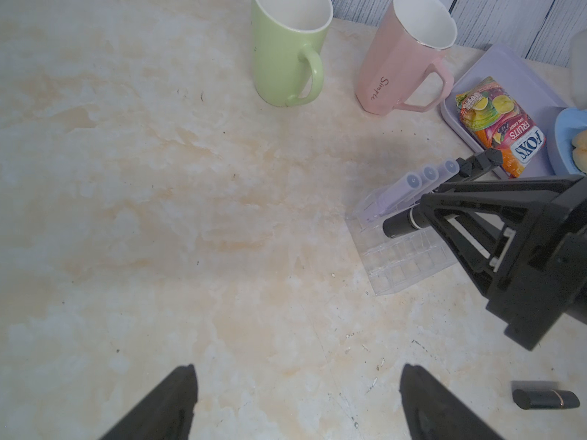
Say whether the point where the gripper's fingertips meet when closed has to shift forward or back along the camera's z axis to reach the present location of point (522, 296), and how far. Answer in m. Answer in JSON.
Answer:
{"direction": "forward", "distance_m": 0.030}

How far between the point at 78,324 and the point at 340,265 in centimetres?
25.3

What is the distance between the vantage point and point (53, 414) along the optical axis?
0.601ft

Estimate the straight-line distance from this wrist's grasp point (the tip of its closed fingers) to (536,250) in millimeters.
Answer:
128

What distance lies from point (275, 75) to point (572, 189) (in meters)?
0.27

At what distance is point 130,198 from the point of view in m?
0.25

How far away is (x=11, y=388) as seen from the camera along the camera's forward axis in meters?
0.18

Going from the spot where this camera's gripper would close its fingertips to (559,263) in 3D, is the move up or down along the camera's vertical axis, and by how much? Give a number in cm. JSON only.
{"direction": "up", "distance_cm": 3.8}

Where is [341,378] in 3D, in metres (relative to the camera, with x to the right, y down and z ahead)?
(0.048, 0.150, 0.242)

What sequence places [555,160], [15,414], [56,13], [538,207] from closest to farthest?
1. [538,207]
2. [15,414]
3. [56,13]
4. [555,160]

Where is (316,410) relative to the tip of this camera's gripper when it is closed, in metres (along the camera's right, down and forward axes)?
(0.022, 0.116, 0.135)

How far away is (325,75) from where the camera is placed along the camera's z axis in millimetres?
371

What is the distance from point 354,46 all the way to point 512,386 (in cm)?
48.9

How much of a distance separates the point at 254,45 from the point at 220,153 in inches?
4.52

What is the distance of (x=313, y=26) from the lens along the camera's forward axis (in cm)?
27.7

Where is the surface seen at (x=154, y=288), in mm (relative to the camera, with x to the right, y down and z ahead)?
(-131, 61, 228)

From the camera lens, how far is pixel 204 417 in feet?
0.67

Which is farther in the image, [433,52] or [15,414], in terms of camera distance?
[433,52]

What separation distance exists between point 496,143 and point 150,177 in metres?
0.47

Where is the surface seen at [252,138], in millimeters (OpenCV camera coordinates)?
(-49, -92, 307)

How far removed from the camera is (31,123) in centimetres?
24.9

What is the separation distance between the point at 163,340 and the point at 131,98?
249mm

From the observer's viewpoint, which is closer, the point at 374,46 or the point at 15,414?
the point at 15,414

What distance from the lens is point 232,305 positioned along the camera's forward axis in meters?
0.24

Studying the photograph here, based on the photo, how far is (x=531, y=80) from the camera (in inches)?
19.30

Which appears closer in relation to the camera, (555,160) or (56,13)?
(56,13)

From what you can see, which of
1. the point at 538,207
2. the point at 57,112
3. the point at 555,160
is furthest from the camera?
the point at 555,160
